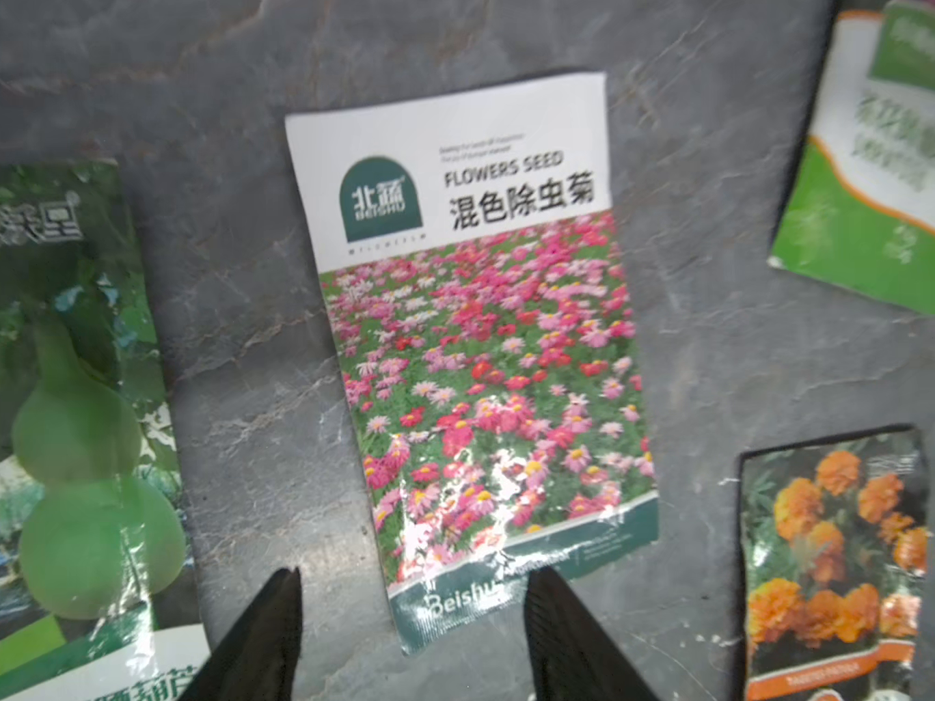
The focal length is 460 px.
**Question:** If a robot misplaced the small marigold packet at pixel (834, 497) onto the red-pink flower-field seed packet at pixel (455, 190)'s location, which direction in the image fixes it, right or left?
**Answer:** right

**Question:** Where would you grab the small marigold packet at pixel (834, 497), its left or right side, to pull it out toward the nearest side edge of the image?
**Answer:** right

